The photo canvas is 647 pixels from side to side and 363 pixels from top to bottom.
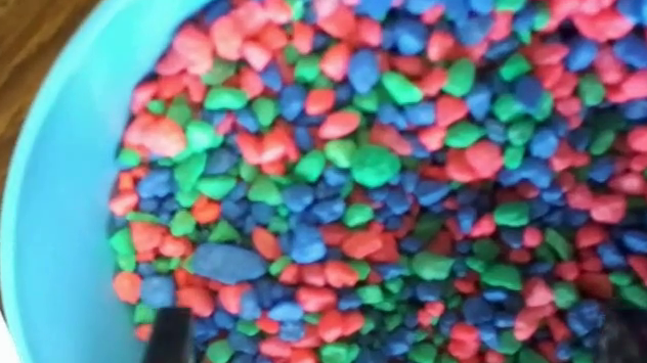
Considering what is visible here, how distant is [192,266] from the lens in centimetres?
17.9

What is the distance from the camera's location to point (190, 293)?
182 mm

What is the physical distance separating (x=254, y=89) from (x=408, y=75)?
3.2 cm

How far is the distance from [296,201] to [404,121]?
2.9 centimetres

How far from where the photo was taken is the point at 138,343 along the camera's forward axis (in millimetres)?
190

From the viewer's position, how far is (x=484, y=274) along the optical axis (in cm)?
18.2

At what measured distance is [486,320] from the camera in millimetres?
187

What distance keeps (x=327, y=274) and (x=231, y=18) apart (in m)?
0.062

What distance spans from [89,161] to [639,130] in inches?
4.76

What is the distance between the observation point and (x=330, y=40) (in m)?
0.160

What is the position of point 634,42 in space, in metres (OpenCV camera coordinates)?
(0.063, -0.028, 0.165)

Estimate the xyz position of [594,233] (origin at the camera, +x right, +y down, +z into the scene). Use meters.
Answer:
(0.063, 0.013, 0.182)

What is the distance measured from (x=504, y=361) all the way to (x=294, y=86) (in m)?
0.089

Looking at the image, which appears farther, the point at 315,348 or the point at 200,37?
the point at 315,348

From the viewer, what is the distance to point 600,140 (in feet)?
0.585

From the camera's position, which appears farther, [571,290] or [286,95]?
[571,290]

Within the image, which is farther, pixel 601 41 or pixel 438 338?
pixel 438 338

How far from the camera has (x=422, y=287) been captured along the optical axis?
0.182 metres

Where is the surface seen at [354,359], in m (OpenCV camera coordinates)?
(0.008, 0.045, 0.188)

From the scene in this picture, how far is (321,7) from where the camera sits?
15.3 centimetres

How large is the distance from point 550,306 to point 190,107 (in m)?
0.097
